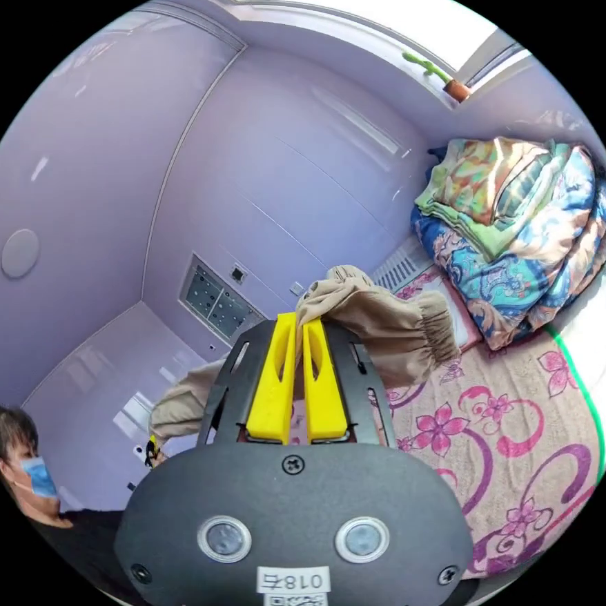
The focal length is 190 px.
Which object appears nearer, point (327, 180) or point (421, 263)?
point (421, 263)

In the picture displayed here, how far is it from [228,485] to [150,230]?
2709mm

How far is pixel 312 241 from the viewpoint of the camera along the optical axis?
145.4 centimetres

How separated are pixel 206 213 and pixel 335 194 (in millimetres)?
1144

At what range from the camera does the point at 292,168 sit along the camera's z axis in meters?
1.218

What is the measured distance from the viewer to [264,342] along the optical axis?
0.305 feet

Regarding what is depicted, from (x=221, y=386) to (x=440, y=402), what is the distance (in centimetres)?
50.5

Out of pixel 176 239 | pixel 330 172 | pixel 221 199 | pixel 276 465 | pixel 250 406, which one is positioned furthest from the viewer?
pixel 176 239

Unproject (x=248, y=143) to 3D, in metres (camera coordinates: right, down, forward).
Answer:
(-0.407, -1.224, 1.180)

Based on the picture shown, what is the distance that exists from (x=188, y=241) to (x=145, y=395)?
206.2 centimetres

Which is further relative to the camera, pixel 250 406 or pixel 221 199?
pixel 221 199

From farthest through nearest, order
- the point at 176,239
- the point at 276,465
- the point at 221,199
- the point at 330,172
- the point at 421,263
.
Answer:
1. the point at 176,239
2. the point at 221,199
3. the point at 330,172
4. the point at 421,263
5. the point at 276,465

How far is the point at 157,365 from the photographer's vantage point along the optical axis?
2237 millimetres

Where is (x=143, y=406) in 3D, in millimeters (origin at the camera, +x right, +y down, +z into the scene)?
(-2080, 1310, 1798)

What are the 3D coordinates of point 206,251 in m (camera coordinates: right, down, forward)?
(-0.947, -0.518, 1.761)

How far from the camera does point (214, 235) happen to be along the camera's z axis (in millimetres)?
1645

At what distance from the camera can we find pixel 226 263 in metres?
1.770

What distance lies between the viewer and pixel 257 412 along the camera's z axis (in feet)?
0.202

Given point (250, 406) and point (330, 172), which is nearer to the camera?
point (250, 406)

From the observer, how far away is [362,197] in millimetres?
1203

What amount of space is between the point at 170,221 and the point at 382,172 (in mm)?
2017

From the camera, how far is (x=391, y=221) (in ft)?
4.003

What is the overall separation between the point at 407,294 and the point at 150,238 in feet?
8.762
